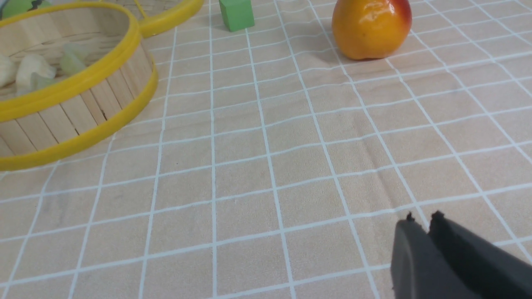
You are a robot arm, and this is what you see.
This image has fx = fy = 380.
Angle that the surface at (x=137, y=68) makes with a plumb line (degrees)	3
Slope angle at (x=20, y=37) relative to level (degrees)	86
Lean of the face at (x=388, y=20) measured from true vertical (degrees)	24
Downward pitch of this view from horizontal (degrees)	42
